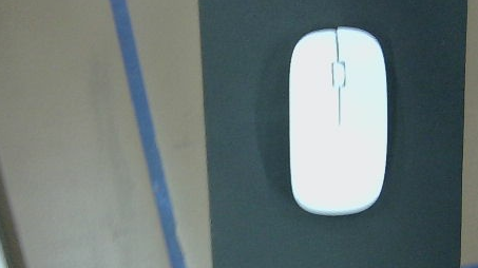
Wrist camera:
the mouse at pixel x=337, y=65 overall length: 11.2cm.
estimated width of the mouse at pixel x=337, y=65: 5.8cm.
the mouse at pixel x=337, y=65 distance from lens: 28.3cm.
